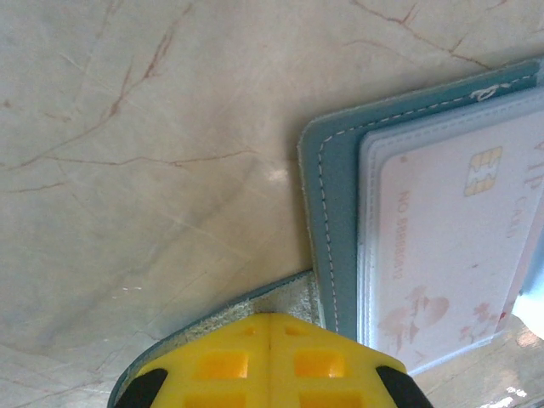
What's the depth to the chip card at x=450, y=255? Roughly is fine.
3 in.
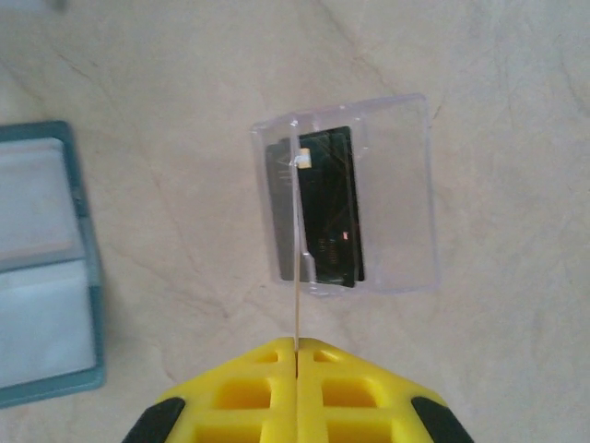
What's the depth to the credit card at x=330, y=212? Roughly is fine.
8 in.
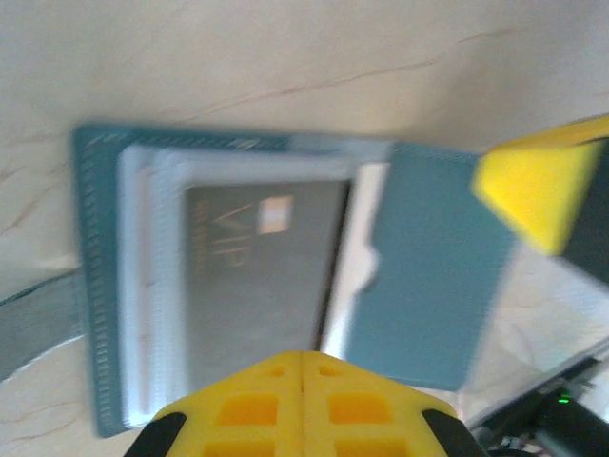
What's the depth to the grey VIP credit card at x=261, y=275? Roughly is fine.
5 in.
